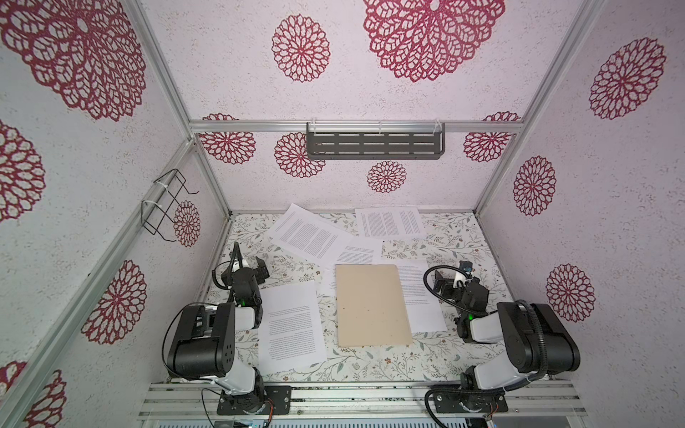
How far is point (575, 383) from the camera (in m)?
0.775
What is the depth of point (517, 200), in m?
1.024
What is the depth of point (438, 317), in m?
0.906
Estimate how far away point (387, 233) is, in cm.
116.5
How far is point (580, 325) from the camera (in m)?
0.755
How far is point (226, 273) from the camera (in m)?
0.833
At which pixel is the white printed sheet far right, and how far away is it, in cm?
(399, 223), 119.4 cm
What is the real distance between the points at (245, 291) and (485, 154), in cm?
102.6
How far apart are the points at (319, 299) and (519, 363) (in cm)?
62.7
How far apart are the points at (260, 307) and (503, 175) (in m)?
1.059
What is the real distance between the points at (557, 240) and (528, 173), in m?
0.269
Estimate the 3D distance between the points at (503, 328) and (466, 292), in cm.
21.9
